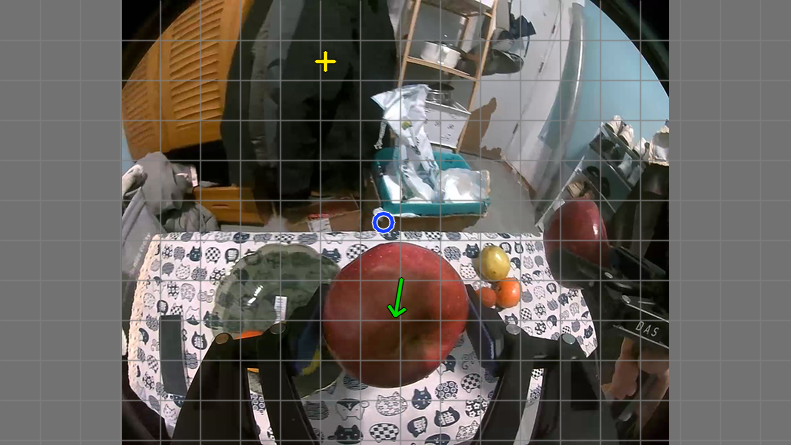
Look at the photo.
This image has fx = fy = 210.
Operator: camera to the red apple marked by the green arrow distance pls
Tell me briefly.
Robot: Somewhere near 2.8 in.
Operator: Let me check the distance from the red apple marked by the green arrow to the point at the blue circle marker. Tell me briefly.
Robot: Roughly 20.1 in in a straight line.
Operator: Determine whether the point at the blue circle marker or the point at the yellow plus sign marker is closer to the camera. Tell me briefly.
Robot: The point at the yellow plus sign marker is the nearer one.
